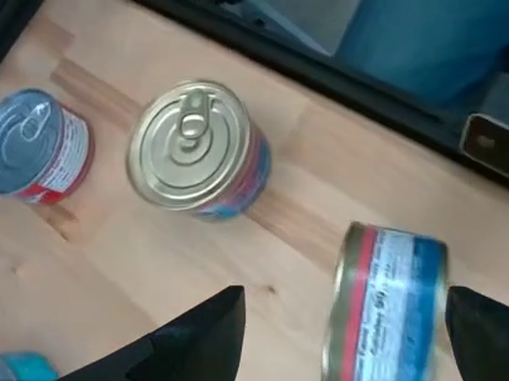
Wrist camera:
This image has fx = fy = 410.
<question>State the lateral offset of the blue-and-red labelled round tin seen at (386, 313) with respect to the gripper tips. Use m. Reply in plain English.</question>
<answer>The lateral move that lines the hand up with the blue-and-red labelled round tin seen at (386, 313) is 0.017 metres to the right.</answer>
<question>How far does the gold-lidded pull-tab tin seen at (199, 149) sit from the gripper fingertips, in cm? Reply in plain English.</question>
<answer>The distance from the fingertips to the gold-lidded pull-tab tin seen at (199, 149) is 16.8 centimetres.</answer>
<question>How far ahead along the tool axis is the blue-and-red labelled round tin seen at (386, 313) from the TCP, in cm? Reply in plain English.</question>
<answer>Along the tool axis, the blue-and-red labelled round tin seen at (386, 313) sits beyond the tool tip by 3.8 centimetres.</answer>
